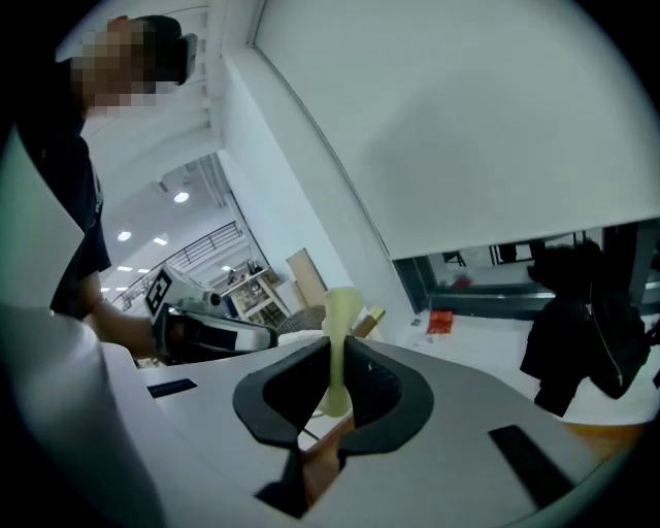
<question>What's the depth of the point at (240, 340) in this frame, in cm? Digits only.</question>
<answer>12.7</answer>
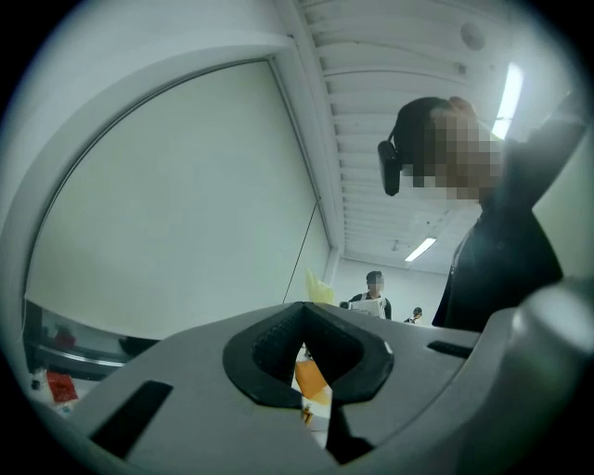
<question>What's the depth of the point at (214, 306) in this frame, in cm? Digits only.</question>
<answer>66.4</answer>
